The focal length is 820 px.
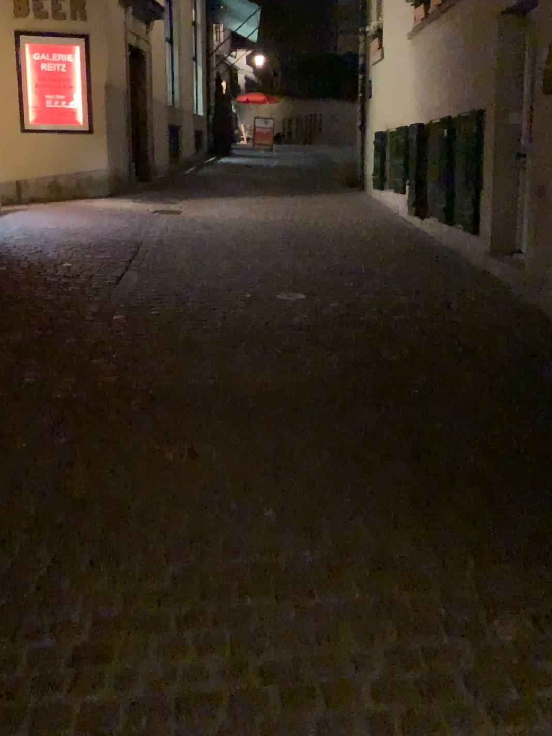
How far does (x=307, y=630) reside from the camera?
2.12 metres

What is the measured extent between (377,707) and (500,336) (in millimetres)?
3076

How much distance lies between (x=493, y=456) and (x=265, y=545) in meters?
1.06

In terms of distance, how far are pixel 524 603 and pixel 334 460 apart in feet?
3.46

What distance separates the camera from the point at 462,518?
2.67 metres

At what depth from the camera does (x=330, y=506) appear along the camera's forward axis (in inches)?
109

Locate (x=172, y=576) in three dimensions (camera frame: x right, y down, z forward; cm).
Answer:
(-30, 59, 238)

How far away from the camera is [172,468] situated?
122 inches

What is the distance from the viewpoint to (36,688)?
6.44 feet

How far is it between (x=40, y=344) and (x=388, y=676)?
322cm

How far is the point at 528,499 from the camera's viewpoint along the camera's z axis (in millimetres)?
2778

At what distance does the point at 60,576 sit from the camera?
240 centimetres

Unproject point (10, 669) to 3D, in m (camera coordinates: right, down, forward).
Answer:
(-0.64, 0.73, 2.03)

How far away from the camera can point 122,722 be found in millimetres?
1836

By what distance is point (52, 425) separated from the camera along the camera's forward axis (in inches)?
138

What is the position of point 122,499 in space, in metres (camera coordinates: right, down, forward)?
(-0.53, 0.45, 2.85)

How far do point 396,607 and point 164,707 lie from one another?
0.67 metres
